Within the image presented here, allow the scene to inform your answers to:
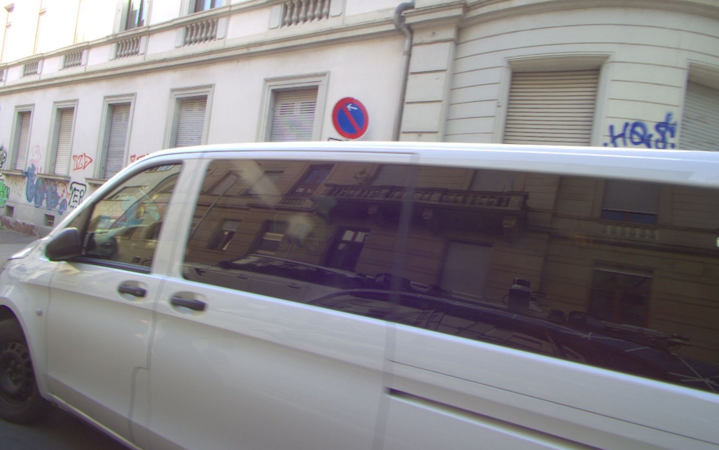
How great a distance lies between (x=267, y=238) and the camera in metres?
1.66

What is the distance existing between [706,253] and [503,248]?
48 centimetres

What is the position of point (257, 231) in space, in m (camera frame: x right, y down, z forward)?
(-0.43, 0.03, 1.71)

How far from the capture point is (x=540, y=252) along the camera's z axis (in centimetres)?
122

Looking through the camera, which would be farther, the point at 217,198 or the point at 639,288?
the point at 217,198

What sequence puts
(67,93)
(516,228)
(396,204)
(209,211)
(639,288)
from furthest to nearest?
1. (67,93)
2. (209,211)
3. (396,204)
4. (516,228)
5. (639,288)

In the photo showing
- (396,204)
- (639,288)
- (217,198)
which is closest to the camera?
(639,288)

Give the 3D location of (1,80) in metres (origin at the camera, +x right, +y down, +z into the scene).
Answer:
(-12.28, -4.76, 13.98)

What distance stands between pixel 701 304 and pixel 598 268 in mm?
255

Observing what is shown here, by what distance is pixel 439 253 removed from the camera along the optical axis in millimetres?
1375

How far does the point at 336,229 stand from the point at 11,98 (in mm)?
16928

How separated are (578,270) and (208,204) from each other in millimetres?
1592

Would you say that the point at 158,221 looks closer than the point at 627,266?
No

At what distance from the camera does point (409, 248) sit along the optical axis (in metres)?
1.39

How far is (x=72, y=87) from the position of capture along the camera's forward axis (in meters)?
11.2

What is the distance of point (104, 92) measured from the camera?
33.8 feet

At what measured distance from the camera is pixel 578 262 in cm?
116

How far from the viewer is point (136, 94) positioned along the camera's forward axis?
9511 millimetres

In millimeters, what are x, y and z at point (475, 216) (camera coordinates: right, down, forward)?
(359, -25, 1314)

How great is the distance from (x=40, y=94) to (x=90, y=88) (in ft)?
9.87

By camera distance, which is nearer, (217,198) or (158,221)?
(217,198)

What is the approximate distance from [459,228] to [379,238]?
28cm

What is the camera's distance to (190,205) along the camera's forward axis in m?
2.03
